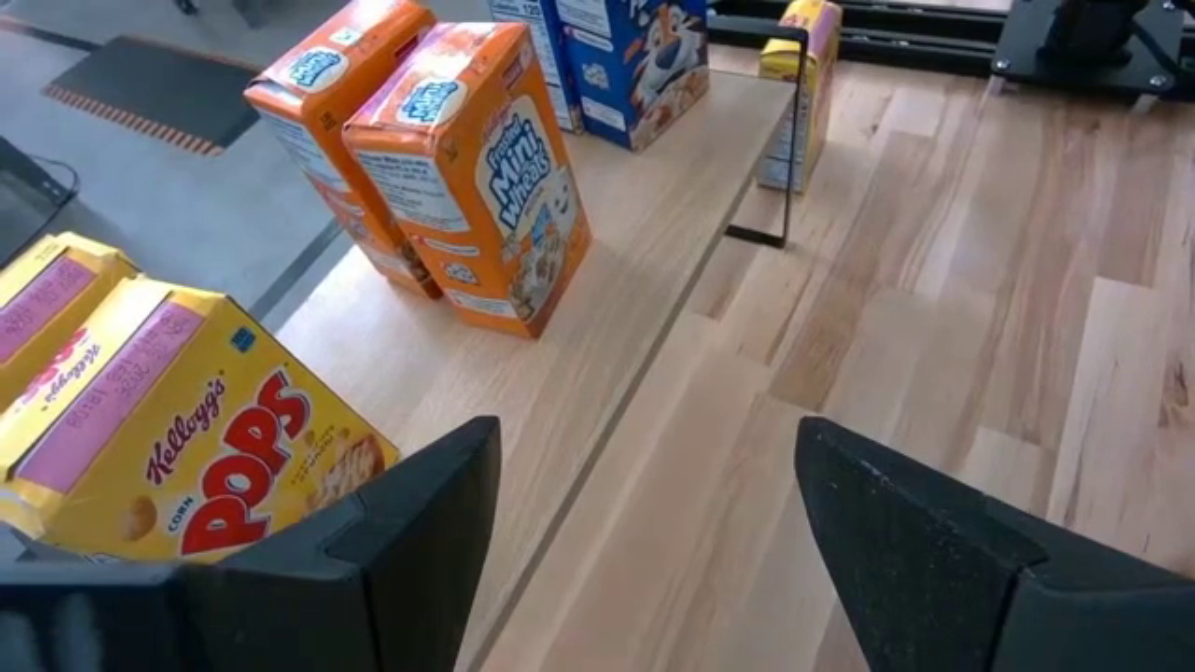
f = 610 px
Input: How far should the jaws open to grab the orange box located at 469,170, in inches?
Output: roughly 3.1 in
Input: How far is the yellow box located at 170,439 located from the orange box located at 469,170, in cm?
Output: roughly 12.8 cm
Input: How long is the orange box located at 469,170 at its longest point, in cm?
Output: roughly 12.5 cm
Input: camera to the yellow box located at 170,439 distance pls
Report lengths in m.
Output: roughly 0.177 m
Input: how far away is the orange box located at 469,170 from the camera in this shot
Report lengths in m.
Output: roughly 0.220 m
